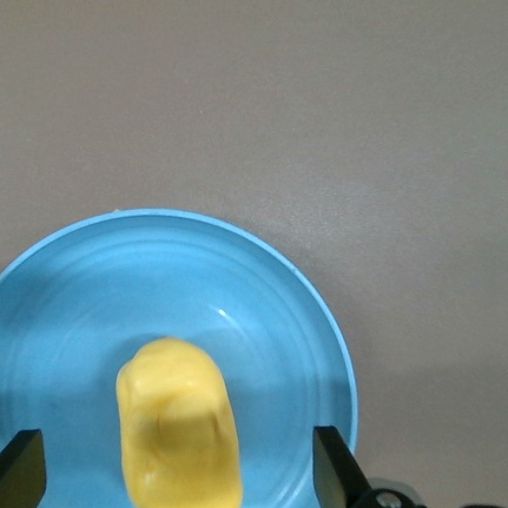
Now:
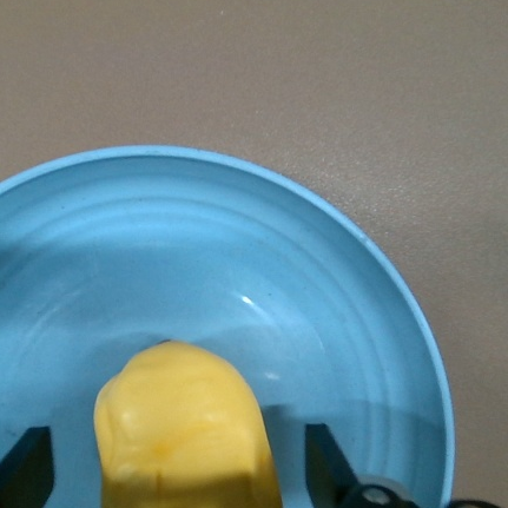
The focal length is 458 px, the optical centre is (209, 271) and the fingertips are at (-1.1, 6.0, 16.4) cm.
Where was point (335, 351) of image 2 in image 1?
[281, 346]
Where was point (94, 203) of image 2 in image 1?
[113, 245]
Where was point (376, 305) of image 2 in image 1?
[307, 314]
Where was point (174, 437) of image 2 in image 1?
[168, 395]
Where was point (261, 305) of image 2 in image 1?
[229, 314]
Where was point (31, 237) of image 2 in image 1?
[69, 268]
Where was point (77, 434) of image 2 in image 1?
[99, 405]
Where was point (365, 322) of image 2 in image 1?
[301, 325]
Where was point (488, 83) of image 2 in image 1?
[386, 158]
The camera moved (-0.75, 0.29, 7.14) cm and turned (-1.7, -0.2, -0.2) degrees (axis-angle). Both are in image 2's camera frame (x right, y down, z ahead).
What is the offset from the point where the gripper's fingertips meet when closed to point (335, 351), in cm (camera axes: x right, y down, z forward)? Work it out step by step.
Match in image 1: (281, 346)
Lens distortion: small
With the camera's turn undone = (281, 346) rotated by (1.7, 0.2, 0.2) degrees = (282, 332)
Shift in x = 282 - 335 = -53 px
Pixels from centre = 282 - 209 = 73 px
Depth = (focal length * move right - pixels from centre * move ahead) / shift = (458 * (-0.75) - 73 * 7.14) / (-53) = (-343.5 - 521.22) / (-53) = -864.72 / (-53) = 16.3 cm
Right of the camera = (x - centre x) * depth / focal length = (335 - 209) * 16.3 / 458 = 4.5 cm
Down from the camera = (y - centre y) * depth / focal length = (351 - 271) * 16.3 / 458 = 2.8 cm
From the fingertips = (right, down, depth) - fingertips = (4.5, 2.8, 16.3) - (-1.1, 6.0, 16.4) = (5.6, -3.2, -0.1) cm
Is that point where the fingertips would close? no
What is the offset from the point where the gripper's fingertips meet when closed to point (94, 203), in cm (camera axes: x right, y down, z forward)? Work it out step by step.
Match in image 1: (113, 245)
Lens distortion: small
With the camera's turn undone = (113, 245) rotated by (1.7, 0.2, 0.2) degrees = (115, 231)
Shift in y = 231 - 203 = 28 px
Pixels from centre = 231 - 271 = -40 px
Depth = (focal length * move down - pixels from centre * move ahead) / shift = (458 * 0.29 - (-40) * 7.14) / 28 = (132.82 - (-285.6)) / 28 = 418.42 / 28 = 14.9 cm
Right of the camera = (x - centre x) * depth / focal length = (94 - 209) * 14.9 / 458 = -3.7 cm
Down from the camera = (y - centre y) * depth / focal length = (203 - 271) * 14.9 / 458 = -2.2 cm
From the fingertips = (right, down, depth) - fingertips = (-3.7, -2.2, 14.9) - (-1.1, 6.0, 16.4) = (-2.6, -8.2, -1.5) cm
Is that point where the fingertips would close? no
